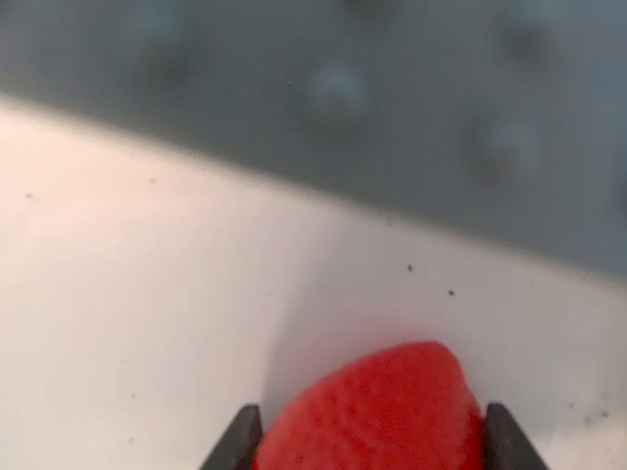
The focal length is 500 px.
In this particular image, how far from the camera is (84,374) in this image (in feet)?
0.343

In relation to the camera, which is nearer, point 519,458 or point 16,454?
point 519,458

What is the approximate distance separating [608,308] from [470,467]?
1.80 inches

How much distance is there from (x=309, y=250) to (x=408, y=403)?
0.032 m

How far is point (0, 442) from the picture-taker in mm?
106

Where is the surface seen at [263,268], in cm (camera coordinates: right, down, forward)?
(-0.9, 0.5, 10.2)

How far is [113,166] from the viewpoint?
0.321 feet

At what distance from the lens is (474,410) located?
9.4 cm

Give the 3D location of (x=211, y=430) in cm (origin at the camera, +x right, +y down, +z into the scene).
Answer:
(-1.9, 3.5, 10.7)

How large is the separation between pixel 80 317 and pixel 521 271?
8.8 cm

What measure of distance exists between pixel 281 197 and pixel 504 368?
0.057m

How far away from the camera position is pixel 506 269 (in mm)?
102

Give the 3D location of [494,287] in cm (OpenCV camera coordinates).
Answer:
(3.8, 1.0, 10.3)

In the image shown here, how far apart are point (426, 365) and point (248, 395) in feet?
0.118

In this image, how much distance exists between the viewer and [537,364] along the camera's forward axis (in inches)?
4.15

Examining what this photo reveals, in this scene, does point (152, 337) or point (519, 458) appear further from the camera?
point (152, 337)

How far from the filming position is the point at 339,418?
8.5cm

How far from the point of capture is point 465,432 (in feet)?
0.290

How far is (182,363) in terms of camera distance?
10.5 cm
